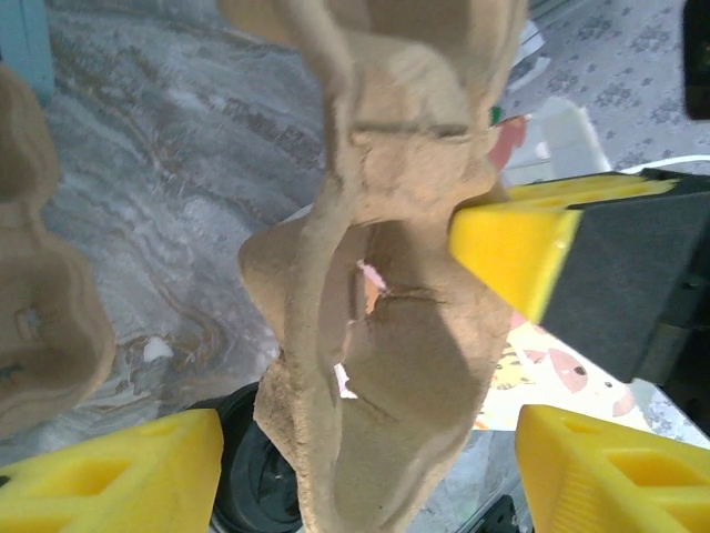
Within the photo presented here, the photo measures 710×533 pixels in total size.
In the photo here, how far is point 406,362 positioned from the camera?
0.156 m

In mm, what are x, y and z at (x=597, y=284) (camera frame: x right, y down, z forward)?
(66, 5, 121)

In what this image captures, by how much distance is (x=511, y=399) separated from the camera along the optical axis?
0.302m

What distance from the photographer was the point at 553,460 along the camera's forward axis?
76 mm

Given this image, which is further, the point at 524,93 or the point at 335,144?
the point at 524,93

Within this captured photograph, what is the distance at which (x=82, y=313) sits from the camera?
0.255 metres

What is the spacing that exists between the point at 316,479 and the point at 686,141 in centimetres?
77.2

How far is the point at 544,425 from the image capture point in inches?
3.12

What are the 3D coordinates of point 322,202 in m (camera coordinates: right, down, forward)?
(-0.007, -0.011, 0.076)

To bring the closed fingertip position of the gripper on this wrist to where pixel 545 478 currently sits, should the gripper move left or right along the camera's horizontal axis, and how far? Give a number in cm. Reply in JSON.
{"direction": "right", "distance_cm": 3.3}

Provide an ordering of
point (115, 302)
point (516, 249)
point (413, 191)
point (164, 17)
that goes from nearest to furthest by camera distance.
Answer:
point (413, 191) < point (516, 249) < point (115, 302) < point (164, 17)

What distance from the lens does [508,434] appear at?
669 mm

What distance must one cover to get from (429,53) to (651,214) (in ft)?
0.237

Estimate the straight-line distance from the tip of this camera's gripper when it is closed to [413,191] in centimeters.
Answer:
5.4

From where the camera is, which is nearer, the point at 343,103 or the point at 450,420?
the point at 343,103

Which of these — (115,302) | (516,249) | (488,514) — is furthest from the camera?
(488,514)

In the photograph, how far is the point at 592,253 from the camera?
11.9 cm

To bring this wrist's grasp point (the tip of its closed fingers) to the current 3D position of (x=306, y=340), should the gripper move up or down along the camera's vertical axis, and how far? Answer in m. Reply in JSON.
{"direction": "up", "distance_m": 0.023}

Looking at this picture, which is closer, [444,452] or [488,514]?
[444,452]

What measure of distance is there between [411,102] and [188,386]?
309mm

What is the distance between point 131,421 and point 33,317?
9.4 cm

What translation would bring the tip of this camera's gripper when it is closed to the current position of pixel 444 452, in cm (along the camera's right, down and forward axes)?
(2.5, 2.3, 4.3)

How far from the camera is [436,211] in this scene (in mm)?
139

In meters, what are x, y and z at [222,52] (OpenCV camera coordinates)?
(-0.136, -0.211, 0.426)

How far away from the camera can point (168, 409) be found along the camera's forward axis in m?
0.320

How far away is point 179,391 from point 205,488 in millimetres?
269

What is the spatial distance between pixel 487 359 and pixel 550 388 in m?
0.151
